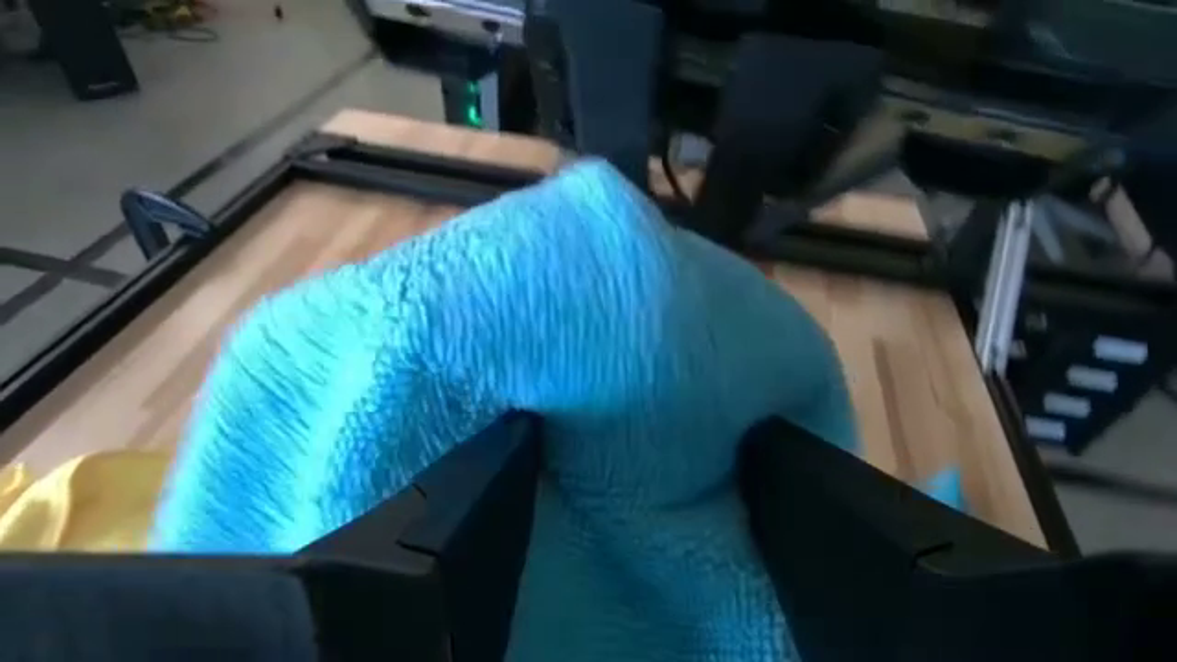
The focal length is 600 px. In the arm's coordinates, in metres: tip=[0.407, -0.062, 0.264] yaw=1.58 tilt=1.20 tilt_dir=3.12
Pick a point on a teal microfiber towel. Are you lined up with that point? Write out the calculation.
Teal microfiber towel: pixel (561, 311)
Going straight down, the gripper lands at: (647, 440)
Offset right in the picture ≈ -0.016 m
Offset up in the picture ≈ 0.006 m
Picture right, in the arm's axes = (cos(yaw), sin(yaw)) = (cos(1.58), sin(1.58)) = (-0.009, 1.000)
Picture up, in the arm's axes = (-sin(yaw), cos(yaw)) = (-1.000, -0.009)
Move = offset right · picture right + offset up · picture up = -0.016 · (-0.009, 1.000) + 0.006 · (-1.000, -0.009) = (-0.006, -0.016) m
Target = tip + move = (0.407, -0.062) + (-0.006, -0.016) = (0.401, -0.078) m
Length of the move = √((-0.006)² + (-0.016)²) = 0.017 m
Lined up (within 0.02 m)? 0.017 < 0.02, so yes
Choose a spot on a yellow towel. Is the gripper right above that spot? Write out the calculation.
Yellow towel: pixel (79, 512)
Going straight down, the gripper lands at: (647, 440)
Offset right in the picture ≈ -0.296 m
Offset up in the picture ≈ 0.121 m (as if seen from straight overhead; perspective puts the point's pixel below the landing spot)
Picture right, in the arm's axes = (cos(yaw), sin(yaw)) = (cos(1.58), sin(1.58)) = (-0.009, 1.000)
Picture up, in the arm's axes = (-sin(yaw), cos(yaw)) = (-1.000, -0.009)
Move = offset right · picture right + offset up · picture up = -0.296 · (-0.009, 1.000) + 0.121 · (-1.000, -0.009) = (-0.118, -0.297) m
Target = tip + move = (0.407, -0.062) + (-0.118, -0.297) = (0.289, -0.359) m
Length of the move = √((-0.118)² + (-0.297)²) = 0.320 m
Lined up (within 0.02 m)? 0.320 ≥ 0.02, so no
